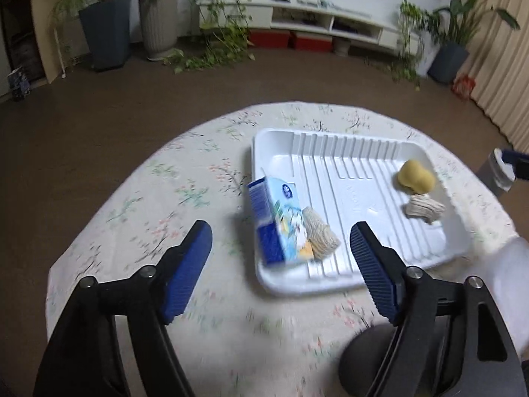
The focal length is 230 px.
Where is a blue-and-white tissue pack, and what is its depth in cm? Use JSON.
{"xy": [277, 221], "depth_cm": 18.0}
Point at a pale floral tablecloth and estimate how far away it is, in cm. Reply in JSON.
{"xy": [177, 195], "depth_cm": 23.7}
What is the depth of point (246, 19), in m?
1.338
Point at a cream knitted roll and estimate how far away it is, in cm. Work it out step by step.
Pixel: (321, 234)
Endpoints: (313, 209), (329, 256)
Apparent size = √((329 - 313)² + (256 - 209)²) = 50 px
Actual size ≈ 5.0 cm
Distance from the camera = focal length · actual size / apparent size = 230 · 5.0 / 50 = 23.0 cm
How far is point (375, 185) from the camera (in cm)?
29.3
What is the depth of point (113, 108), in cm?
101.1
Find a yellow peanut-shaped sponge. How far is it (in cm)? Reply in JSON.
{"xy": [415, 175], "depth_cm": 27.9}
